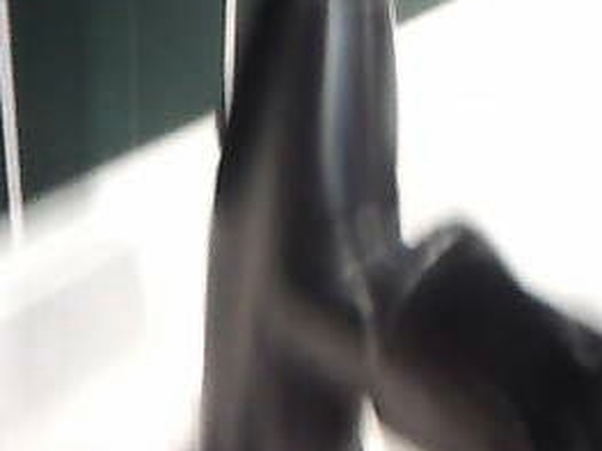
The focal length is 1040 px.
Taking depth into account, pixel 46,307 and pixel 582,3 are 33.4 cm apart.
Measured point to point, pixel 339,154 and pixel 255,214 are 2.2 cm apart.
The vector from pixel 133,40 to pixel 575,289 has a length of 18.3 cm.
The camera sees pixel 133,40 at a depth of 28.1 cm.
In this image, the depth of pixel 582,3 is roughly 50.2 cm.
The camera is separated from pixel 46,307 by 27.1 cm.
